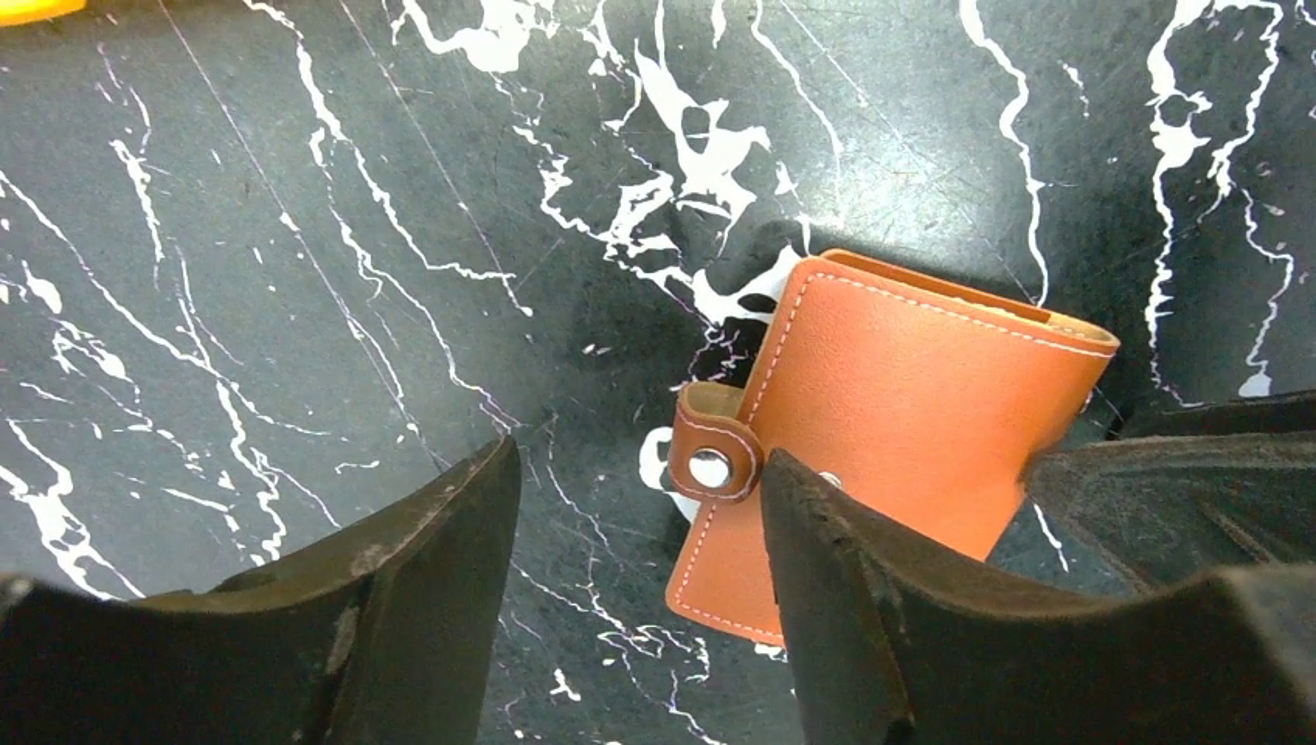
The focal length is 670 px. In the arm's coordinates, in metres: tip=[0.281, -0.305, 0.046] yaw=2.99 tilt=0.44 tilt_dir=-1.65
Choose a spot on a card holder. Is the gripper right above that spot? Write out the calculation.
Card holder: pixel (925, 379)
Spot straight below the gripper: (640, 402)
Offset right in the image ~ 0.064 m
Offset up in the image ~ 0.017 m
Image right, in the arm's axes = (cos(yaw), sin(yaw)) = (cos(2.99), sin(2.99)) = (-0.989, 0.151)
Image up, in the arm's axes = (-sin(yaw), cos(yaw)) = (-0.151, -0.989)
Move = offset right * image right + offset up * image up = 0.064 * (-0.989, 0.151) + 0.017 * (-0.151, -0.989) = (-0.066, -0.007) m
Goal = tip + move = (0.281, -0.305) + (-0.066, -0.007) = (0.215, -0.312) m
Length of the move = sqrt((-0.066)**2 + (-0.007)**2) = 0.066 m
Lined up (within 0.02 m)? 0.066 >= 0.02, so no
